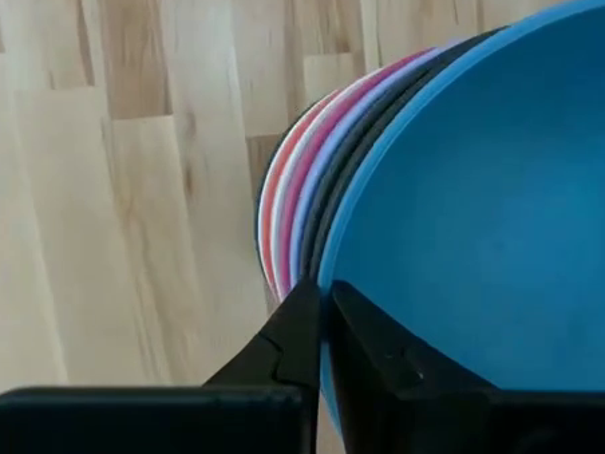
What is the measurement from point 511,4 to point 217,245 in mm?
281

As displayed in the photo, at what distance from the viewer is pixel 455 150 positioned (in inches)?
5.05

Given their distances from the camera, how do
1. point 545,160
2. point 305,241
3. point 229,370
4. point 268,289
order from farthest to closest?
1. point 268,289
2. point 545,160
3. point 305,241
4. point 229,370

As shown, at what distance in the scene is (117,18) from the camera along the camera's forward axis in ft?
0.86

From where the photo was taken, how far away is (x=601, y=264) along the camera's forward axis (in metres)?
0.15

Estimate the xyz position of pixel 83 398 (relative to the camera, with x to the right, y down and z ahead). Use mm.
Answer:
(-18, 14, 34)

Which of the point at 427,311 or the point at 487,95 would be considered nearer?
the point at 487,95

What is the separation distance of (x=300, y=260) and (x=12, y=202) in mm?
230

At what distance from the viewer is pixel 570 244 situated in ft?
0.48

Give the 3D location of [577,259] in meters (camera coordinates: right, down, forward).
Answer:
(0.093, 0.011, 0.149)

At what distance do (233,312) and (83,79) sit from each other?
0.18 meters

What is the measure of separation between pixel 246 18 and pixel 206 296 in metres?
0.19

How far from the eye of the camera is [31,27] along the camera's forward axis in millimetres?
251

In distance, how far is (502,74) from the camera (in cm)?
11.6

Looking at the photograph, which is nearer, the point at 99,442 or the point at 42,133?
the point at 99,442

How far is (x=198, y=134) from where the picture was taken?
282mm

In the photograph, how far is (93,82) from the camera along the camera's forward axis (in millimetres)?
263
